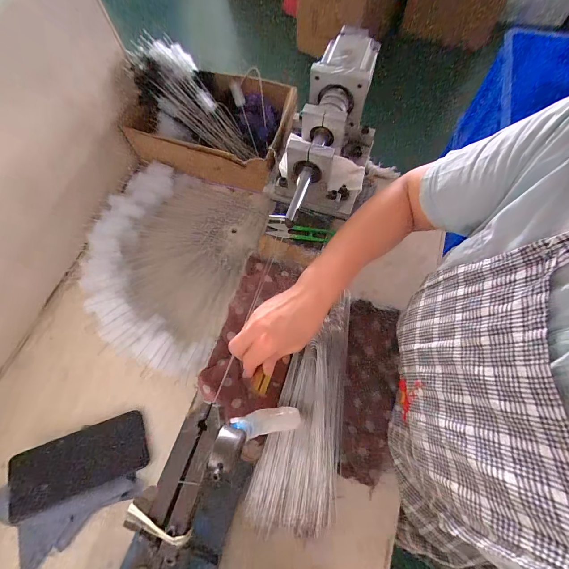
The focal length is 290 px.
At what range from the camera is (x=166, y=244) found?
19.74 inches

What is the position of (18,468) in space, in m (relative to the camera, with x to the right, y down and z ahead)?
(-0.340, 0.235, 0.373)

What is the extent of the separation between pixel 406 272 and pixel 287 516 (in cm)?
38.3

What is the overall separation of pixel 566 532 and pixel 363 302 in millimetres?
325

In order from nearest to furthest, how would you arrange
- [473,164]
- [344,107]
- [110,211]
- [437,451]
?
[437,451]
[473,164]
[344,107]
[110,211]

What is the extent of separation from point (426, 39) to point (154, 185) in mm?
473

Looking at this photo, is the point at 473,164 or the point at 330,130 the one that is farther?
the point at 330,130

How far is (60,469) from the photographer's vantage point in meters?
0.379

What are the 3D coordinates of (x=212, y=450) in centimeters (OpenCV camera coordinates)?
(-6.4, 14.8, 26.0)

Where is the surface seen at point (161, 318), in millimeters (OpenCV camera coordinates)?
(-190, 52, 450)

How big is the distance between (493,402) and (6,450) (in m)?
0.587

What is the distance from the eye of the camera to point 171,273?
18.97 inches

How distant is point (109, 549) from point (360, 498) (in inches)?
12.71

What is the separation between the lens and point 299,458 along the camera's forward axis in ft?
1.243

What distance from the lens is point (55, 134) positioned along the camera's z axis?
0.446m

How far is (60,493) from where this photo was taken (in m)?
0.371

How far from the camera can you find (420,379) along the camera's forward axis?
0.273 meters

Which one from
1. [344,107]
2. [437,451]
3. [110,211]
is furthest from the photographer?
[110,211]

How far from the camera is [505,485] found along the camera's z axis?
18.8 centimetres

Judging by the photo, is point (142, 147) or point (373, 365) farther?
point (142, 147)

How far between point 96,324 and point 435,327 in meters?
0.435

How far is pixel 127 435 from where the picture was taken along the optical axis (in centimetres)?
40.8

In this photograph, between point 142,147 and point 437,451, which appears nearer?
point 437,451
